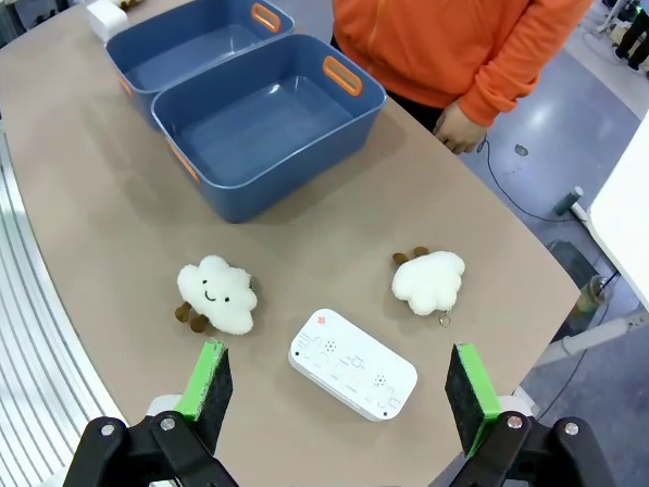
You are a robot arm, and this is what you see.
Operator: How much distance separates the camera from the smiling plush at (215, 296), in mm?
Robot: 420
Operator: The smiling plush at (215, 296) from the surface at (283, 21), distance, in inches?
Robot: 18.4
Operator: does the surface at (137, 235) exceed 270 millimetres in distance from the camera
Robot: Yep
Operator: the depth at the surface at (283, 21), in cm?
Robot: 59.0
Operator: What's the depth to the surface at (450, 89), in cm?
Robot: 62.5
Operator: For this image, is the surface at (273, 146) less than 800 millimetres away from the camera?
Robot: Yep
